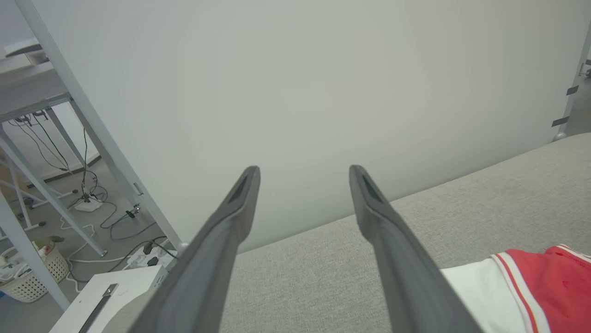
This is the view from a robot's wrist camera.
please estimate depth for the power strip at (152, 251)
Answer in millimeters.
Approximately 930 mm.

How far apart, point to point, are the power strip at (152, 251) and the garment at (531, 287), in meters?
Close to 1.137 m.

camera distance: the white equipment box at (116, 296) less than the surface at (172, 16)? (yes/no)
No.

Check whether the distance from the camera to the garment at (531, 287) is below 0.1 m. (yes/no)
No.

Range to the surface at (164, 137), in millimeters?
The camera is 479 mm from the surface at (164, 137).

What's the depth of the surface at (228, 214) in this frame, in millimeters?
Estimated at 77 mm.

